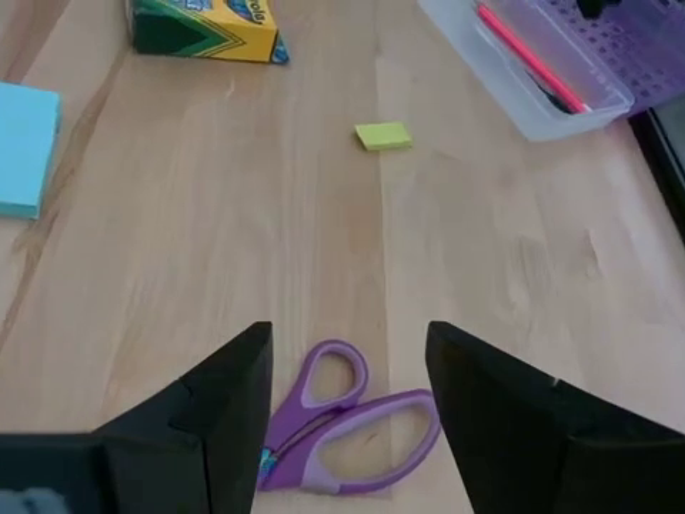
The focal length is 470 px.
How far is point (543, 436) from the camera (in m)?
0.063
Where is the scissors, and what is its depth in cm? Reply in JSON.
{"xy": [291, 469], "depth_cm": 21.0}
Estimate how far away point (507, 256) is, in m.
0.331
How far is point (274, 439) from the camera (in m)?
0.211
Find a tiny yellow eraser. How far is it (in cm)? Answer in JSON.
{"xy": [383, 136], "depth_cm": 34.6}
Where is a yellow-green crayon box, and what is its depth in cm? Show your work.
Pixel: (219, 29)
Edge pixels: (130, 32), (278, 32)
Span in the image = 278 − 130 = 148 px
Actual span ≈ 10.1 cm
Depth = focal length × actual span ÷ span in the image = 470 × 10.1 ÷ 148 = 32.1 cm
